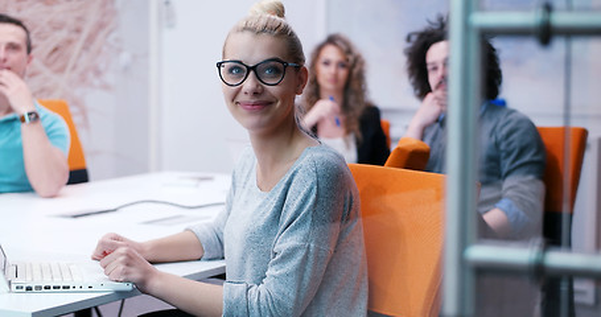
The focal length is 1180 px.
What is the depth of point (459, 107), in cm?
150.0
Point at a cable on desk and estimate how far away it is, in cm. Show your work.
Pixel: (145, 202)
Opposite edges: (68, 215), (223, 202)
Size in pixels = sqrt((223 - 68)^2 + (215 - 202)^2) = 156 px
True size: about 49.7 cm
Distance from the camera = focal length * true size / size in pixels = 1180 * 49.7 / 156 = 375.9 cm
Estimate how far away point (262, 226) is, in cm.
255.4
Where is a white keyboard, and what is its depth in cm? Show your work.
Pixel: (48, 272)
Opposite edges: (17, 271), (81, 274)
Size in pixels = sqrt((81 - 17)^2 + (274 - 271)^2) = 64 px
True size: about 14.3 cm
Distance from the camera = focal length * true size / size in pixels = 1180 * 14.3 / 64 = 263.7 cm
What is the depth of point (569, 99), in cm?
168.3
